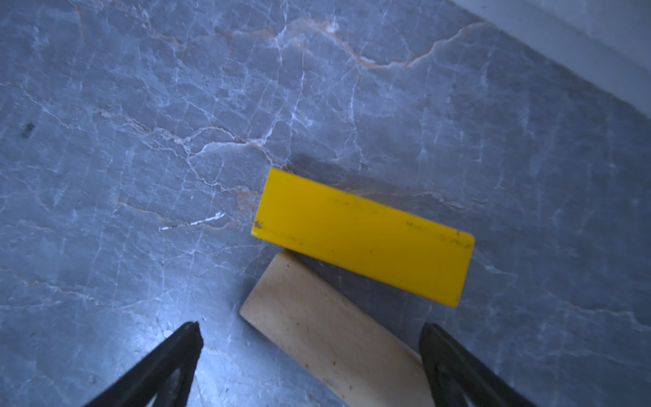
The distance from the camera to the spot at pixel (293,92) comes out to 4.5 inches.
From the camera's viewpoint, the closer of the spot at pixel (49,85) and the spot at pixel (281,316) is the spot at pixel (281,316).
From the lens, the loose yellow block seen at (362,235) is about 3.7 inches away.
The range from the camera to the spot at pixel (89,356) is 4.4 inches.
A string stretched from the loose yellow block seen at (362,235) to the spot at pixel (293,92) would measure 2.9 inches.
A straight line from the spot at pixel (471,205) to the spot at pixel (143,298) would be 6.5 inches long.
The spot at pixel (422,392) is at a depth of 3.6 inches.
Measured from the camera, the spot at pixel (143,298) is 4.4 inches away.
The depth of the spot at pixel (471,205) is 4.3 inches.
